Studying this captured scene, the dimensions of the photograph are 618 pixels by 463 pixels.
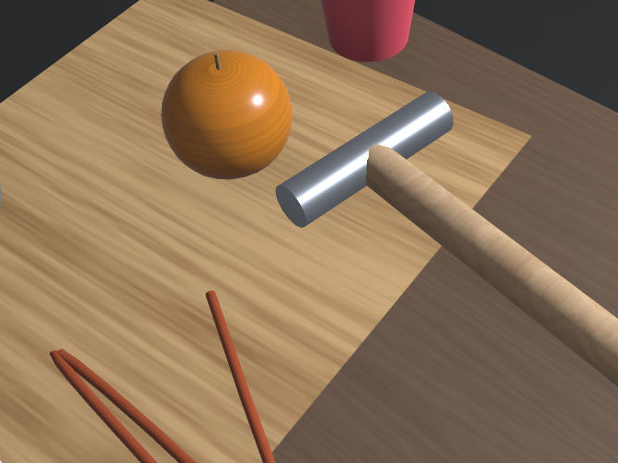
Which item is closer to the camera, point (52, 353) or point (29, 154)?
point (52, 353)

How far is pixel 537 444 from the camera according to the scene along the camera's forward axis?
0.410 metres

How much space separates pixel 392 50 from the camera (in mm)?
587

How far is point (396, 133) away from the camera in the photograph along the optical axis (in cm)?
50.8

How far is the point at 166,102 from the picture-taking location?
495 mm

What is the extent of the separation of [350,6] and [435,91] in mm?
74

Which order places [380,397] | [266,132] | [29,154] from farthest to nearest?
[29,154] > [266,132] > [380,397]

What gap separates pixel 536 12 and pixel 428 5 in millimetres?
201

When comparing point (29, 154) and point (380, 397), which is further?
point (29, 154)

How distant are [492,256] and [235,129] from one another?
0.485ft

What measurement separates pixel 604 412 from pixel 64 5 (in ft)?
5.287

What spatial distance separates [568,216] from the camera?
495 mm

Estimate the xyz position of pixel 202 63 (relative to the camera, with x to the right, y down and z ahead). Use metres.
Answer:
(-0.057, -0.091, 0.493)

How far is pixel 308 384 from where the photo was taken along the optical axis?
1.431 feet

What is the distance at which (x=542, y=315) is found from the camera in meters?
0.434

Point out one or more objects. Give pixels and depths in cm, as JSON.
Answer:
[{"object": "hammer", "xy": [499, 263], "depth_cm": 44.7}]

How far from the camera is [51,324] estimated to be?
469 millimetres

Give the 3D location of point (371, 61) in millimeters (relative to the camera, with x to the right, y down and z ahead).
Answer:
(41, -110, 590)
